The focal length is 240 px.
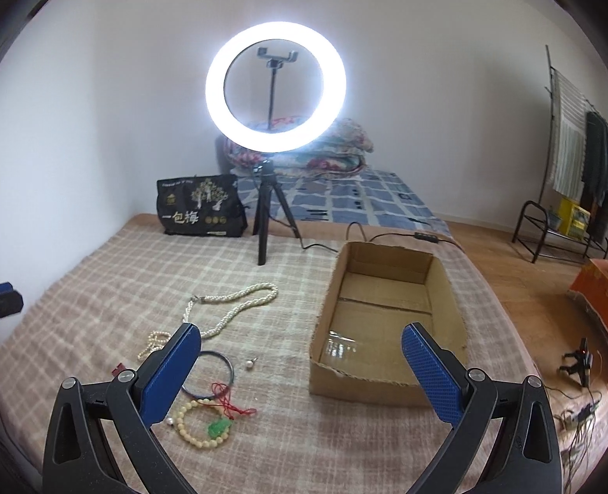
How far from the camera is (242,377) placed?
0.24m

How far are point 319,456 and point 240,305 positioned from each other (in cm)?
24.1

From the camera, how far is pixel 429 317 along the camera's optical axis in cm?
32.2

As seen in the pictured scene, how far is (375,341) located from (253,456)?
207 millimetres

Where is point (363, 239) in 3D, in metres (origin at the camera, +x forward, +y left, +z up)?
(0.560, -0.142, 0.019)

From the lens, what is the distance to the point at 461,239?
1.36 meters

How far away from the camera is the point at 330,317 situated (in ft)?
1.02

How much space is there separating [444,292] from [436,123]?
1.53 metres

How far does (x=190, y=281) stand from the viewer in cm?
39.6

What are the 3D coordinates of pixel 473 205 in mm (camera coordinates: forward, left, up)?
(1520, -1334, 334)

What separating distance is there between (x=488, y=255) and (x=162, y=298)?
1620mm

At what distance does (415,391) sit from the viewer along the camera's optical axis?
17.5 cm

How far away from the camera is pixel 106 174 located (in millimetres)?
489

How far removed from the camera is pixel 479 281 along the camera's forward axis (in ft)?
1.29

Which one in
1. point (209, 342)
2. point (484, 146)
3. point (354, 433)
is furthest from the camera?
point (484, 146)

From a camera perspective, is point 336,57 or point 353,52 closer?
point 336,57

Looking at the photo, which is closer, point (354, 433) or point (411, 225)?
point (354, 433)
